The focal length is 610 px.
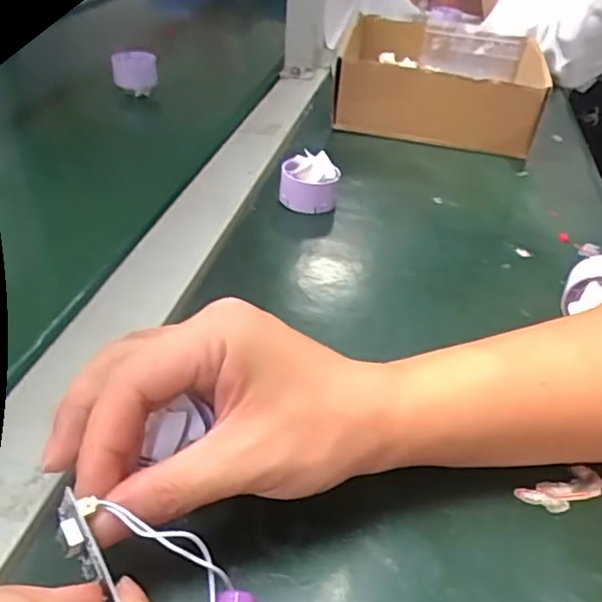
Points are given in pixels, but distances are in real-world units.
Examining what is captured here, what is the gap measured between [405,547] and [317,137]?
0.437m

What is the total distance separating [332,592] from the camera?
0.779 feet

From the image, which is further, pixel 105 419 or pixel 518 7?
pixel 518 7

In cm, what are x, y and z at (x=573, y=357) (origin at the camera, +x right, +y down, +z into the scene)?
(12.0, 2.5, 27.1)

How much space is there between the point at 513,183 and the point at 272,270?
26.6cm

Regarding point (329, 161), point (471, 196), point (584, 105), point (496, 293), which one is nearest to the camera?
point (496, 293)

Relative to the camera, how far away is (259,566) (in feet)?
0.794

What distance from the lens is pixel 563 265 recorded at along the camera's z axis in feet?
1.464

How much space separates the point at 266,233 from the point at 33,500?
9.80 inches

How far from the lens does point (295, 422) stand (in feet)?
0.749

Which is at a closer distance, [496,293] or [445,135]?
[496,293]

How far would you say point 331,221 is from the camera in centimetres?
47.6

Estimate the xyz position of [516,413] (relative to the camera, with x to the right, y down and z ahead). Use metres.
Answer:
(0.093, 0.048, 0.263)

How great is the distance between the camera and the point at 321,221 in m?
0.474

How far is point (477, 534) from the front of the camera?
26.2 cm

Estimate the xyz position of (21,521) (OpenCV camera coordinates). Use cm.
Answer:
(-11.1, 8.7, 24.4)

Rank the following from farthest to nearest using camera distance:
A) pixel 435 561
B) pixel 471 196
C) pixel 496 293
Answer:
pixel 471 196, pixel 496 293, pixel 435 561

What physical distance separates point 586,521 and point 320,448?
0.441 ft

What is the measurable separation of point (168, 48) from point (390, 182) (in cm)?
89.0

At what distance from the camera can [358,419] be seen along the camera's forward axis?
0.783 feet

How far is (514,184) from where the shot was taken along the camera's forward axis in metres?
0.549

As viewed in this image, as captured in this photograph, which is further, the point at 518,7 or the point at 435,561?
the point at 518,7

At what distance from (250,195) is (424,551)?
30.5 centimetres
